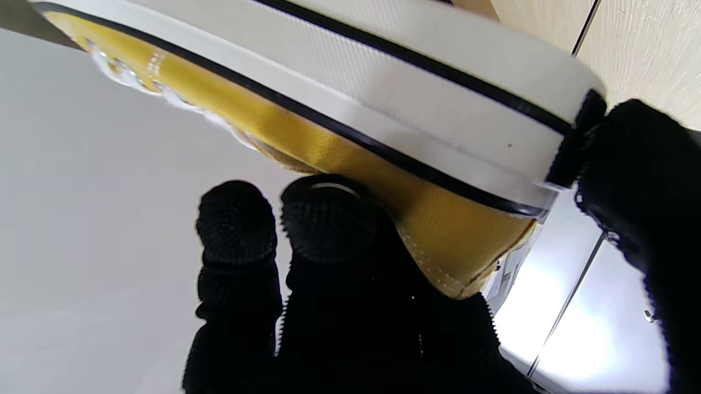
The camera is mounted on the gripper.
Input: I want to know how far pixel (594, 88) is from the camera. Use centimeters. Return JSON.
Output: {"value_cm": 6.4}
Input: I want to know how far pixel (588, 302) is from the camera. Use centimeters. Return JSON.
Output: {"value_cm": 284.9}
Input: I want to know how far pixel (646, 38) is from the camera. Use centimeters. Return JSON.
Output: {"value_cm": 32.5}
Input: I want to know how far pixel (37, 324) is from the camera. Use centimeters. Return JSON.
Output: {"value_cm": 22.7}
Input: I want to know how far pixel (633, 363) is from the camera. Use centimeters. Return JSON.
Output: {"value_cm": 262.8}
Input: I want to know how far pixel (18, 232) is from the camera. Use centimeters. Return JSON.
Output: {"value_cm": 20.4}
